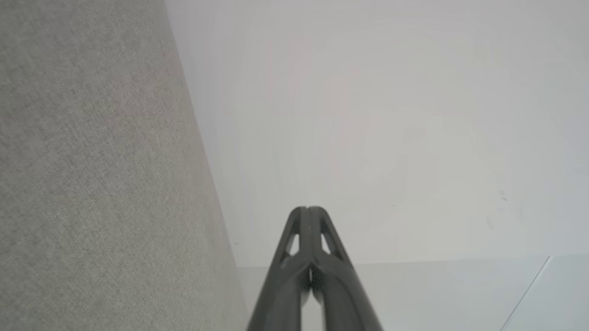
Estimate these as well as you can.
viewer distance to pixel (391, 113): 53 cm
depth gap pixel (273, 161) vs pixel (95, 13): 39 cm
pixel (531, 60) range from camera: 46 cm
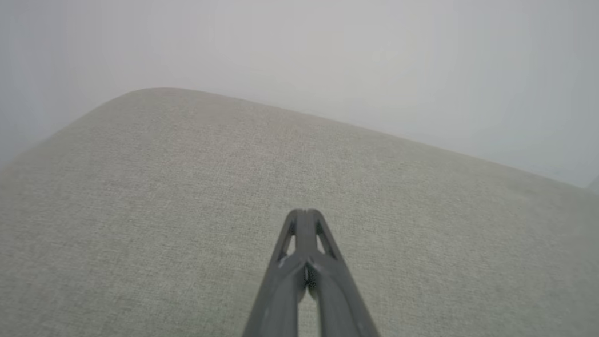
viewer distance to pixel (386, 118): 62 cm
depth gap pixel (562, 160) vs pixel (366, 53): 9 cm
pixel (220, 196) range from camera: 25 cm
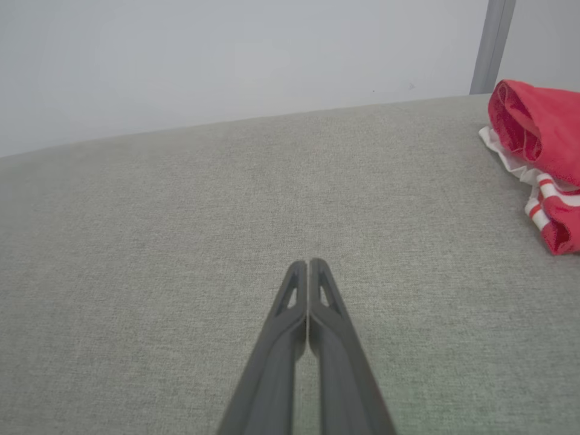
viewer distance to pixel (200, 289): 20 cm
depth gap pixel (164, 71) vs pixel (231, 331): 37 cm
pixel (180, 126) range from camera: 62 cm
